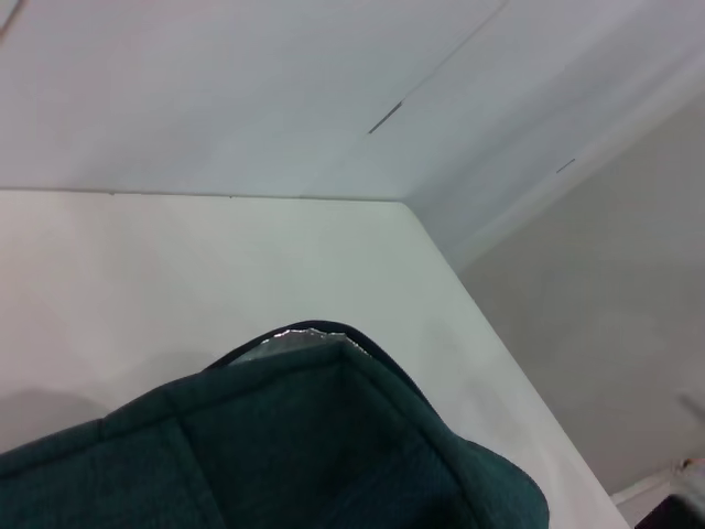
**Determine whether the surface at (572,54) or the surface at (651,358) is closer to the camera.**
surface at (572,54)

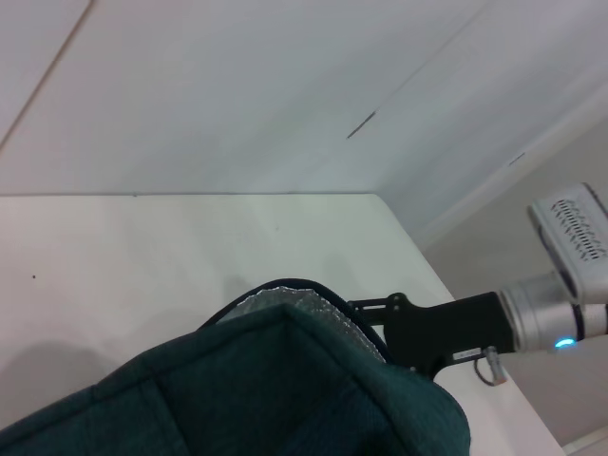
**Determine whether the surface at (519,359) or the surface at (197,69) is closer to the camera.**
surface at (197,69)

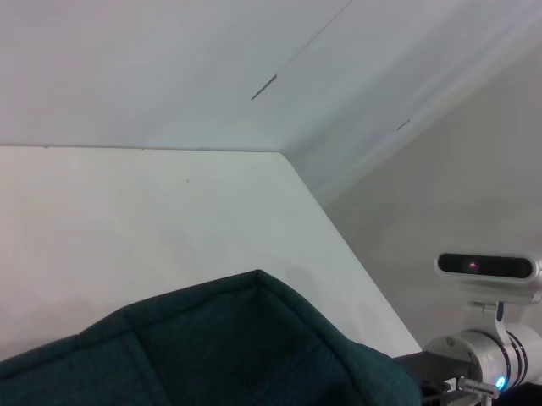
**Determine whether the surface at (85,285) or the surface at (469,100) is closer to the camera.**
surface at (85,285)

